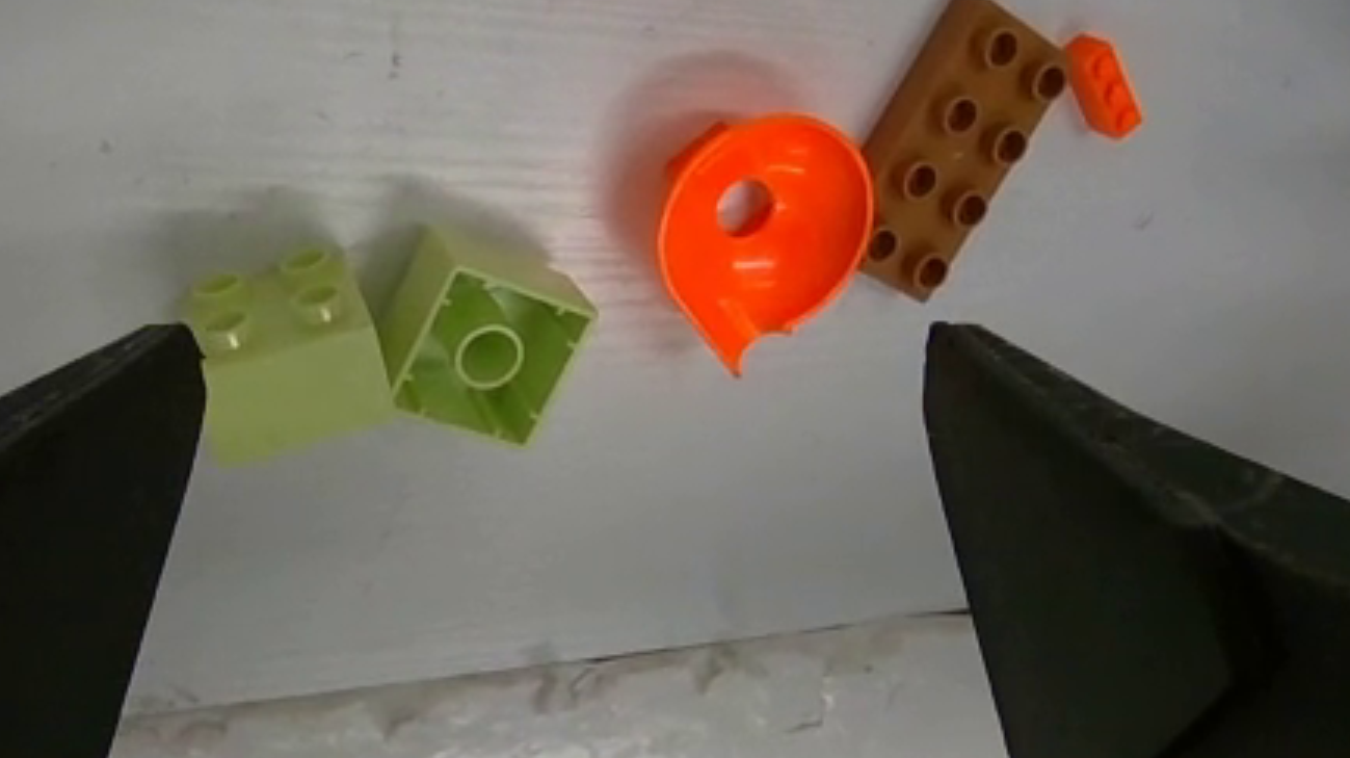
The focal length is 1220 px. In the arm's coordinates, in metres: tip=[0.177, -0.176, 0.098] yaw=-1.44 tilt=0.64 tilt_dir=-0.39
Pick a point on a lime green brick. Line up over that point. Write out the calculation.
Lime green brick: pixel (484, 325)
Going straight down, the gripper lands at: (402, 150)
Offset right in the picture ≈ 0.009 m
Offset up in the picture ≈ -0.029 m
Picture right, in the arm's axes = (cos(yaw), sin(yaw)) = (cos(-1.44), sin(-1.44)) = (0.130, -0.991)
Picture up, in the arm's axes = (-sin(yaw), cos(yaw)) = (0.991, 0.130)
Move = offset right × picture right + offset up × picture up = 0.009 × (0.130, -0.991) + (-0.029) × (0.991, 0.130) = (-0.028, -0.013) m
New position = tip + move = (0.177, -0.176) + (-0.028, -0.013) = (0.149, -0.189) m
Length of the move = √((-0.028)² + (-0.013)²) = 0.031 m
Lined up already (within 0.02 m)? 0.031 ≥ 0.02, so no
